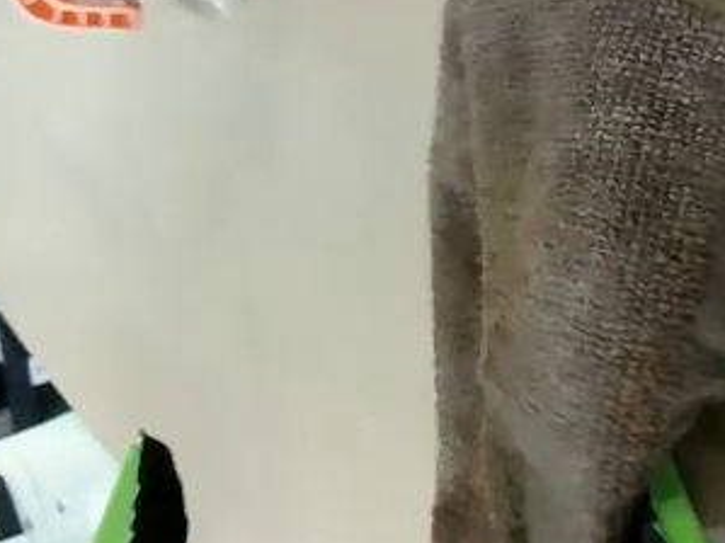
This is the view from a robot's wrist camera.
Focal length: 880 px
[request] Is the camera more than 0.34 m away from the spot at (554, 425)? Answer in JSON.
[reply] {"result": false}
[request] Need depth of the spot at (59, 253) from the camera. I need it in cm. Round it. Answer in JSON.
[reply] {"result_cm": 49}
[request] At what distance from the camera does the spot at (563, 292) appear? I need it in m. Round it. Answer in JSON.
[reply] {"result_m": 0.14}
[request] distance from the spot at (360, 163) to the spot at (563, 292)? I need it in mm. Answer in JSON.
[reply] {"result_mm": 132}
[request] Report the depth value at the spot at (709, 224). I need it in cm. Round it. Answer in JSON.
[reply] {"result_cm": 13}
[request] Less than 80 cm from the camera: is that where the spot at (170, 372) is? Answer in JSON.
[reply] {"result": true}
